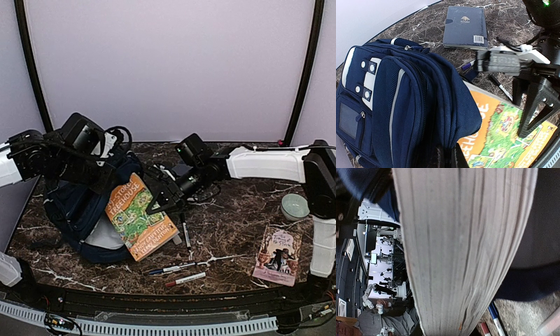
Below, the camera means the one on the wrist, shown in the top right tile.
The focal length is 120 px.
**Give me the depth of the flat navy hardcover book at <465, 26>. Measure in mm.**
Approximately 394 mm.

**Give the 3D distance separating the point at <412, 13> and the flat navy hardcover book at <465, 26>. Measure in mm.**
Straight line: 278 mm.

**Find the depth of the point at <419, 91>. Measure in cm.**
Approximately 10.1 cm.

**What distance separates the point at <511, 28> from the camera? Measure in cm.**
It's about 40.7 cm away.

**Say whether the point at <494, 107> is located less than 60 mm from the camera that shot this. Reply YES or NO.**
NO

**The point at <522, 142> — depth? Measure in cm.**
The point at <522, 142> sits about 14.2 cm away.

